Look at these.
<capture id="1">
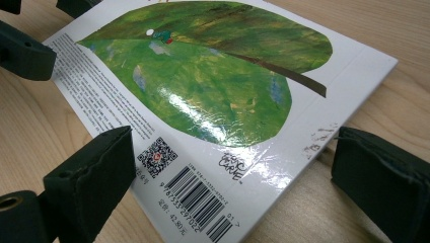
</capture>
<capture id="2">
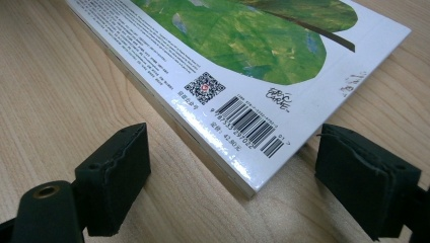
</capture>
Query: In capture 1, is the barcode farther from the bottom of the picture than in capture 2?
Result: no
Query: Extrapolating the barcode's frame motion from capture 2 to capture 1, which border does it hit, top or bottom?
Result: bottom
